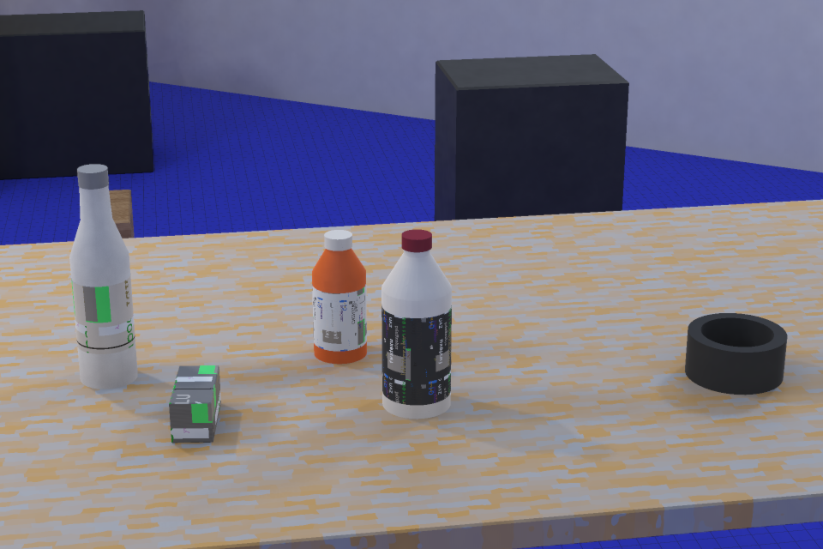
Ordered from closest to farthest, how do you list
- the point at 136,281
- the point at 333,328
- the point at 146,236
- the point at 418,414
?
1. the point at 418,414
2. the point at 333,328
3. the point at 136,281
4. the point at 146,236

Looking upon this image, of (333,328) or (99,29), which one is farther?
(99,29)

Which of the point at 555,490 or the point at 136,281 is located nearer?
the point at 555,490

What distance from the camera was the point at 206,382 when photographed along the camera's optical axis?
4.940ft

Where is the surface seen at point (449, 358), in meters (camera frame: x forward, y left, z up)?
(1.528, -0.038, -0.085)

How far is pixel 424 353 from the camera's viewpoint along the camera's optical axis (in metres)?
1.501

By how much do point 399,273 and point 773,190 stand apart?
294.7 cm

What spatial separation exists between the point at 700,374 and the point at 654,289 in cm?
26.7

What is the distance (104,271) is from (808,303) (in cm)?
82.5

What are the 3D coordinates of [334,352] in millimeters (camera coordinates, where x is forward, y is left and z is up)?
(1642, 83, -84)

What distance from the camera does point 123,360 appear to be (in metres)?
1.586

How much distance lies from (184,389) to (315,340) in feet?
0.679

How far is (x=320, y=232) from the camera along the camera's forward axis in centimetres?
202.8

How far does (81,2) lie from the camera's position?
5.372m

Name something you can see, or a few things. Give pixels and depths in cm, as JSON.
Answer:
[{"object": "box", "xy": [195, 404], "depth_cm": 146.3}]

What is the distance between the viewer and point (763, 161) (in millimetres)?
4459

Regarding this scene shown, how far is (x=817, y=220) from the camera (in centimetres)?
207.6

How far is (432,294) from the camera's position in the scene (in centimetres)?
148.4
